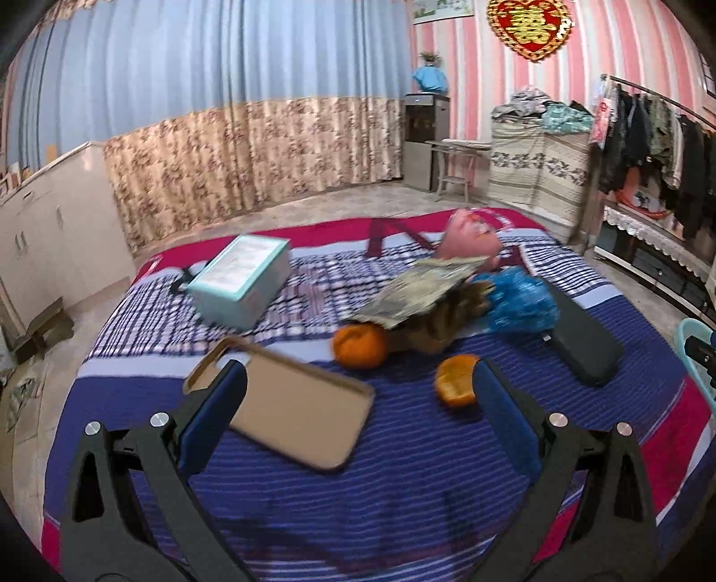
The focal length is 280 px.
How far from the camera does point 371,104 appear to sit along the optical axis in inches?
92.98

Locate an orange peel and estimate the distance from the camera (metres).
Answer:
[456,381], 0.190 metres

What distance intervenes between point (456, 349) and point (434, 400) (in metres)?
0.060

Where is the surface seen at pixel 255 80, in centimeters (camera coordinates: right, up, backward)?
(-82.4, 164.9, -166.7)

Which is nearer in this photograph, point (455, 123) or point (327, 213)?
point (327, 213)

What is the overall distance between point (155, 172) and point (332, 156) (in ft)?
5.358

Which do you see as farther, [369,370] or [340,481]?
[369,370]

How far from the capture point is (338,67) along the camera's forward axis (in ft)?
6.564

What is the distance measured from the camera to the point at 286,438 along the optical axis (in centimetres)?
16.7

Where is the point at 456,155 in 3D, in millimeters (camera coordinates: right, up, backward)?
(954, 1252, -2345)

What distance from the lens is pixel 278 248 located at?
298mm

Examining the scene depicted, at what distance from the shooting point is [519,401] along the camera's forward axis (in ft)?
0.232

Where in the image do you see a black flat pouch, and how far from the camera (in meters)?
(581, 340), 0.206 meters

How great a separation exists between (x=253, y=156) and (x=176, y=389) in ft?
7.480

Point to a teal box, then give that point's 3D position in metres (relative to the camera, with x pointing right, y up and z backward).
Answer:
[241, 279], at (-0.113, 0.005, -0.253)

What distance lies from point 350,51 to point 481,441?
116.57 inches

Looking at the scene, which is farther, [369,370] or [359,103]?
[359,103]

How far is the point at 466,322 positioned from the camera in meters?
0.263

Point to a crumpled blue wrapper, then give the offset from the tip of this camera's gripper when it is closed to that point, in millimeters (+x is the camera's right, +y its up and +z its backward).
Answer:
(521, 302), offset (150, 19, -91)

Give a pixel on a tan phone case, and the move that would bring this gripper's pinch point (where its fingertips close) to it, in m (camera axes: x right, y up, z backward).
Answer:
(291, 405), offset (-0.050, -0.057, -0.061)

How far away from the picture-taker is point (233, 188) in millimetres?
2040

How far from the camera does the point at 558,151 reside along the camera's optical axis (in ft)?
4.463

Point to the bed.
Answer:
[402, 469]
